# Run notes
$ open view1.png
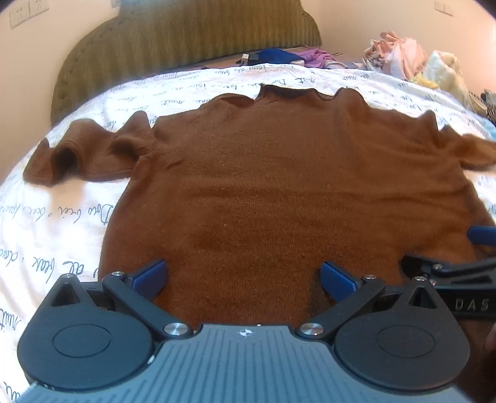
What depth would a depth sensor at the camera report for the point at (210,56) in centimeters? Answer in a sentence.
The point at (210,56) sits about 99.4 centimeters away.
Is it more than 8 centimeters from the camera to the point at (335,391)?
no
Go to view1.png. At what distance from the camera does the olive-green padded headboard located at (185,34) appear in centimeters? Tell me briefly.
Somewhere near 82.7 centimeters.
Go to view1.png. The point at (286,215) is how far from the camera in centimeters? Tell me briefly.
Roughly 17.7 centimeters from the viewpoint.
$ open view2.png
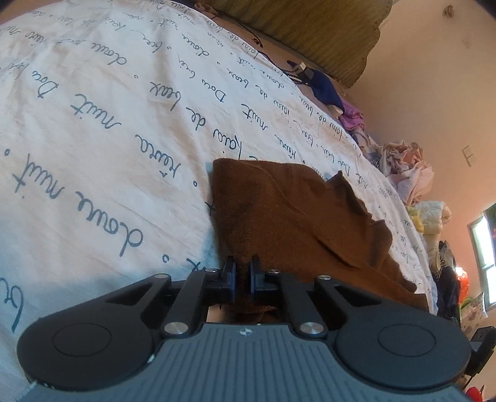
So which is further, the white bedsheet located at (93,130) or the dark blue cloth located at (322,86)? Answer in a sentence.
That would be the dark blue cloth.
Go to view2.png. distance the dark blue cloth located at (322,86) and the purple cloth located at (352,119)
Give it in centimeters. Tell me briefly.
19.4 centimeters
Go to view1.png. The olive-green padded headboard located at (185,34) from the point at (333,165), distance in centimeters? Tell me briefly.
Roughly 104.5 centimeters in a straight line.
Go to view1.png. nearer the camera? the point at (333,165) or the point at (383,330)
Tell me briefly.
Closer: the point at (383,330)
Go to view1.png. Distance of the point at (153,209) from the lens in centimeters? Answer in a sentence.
It's roughly 18.7 centimeters from the lens.
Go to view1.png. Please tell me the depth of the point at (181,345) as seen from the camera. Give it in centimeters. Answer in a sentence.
It's roughly 5.2 centimeters from the lens.
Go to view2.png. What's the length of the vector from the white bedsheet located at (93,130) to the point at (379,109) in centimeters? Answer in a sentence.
I'd say 218.0 centimeters.
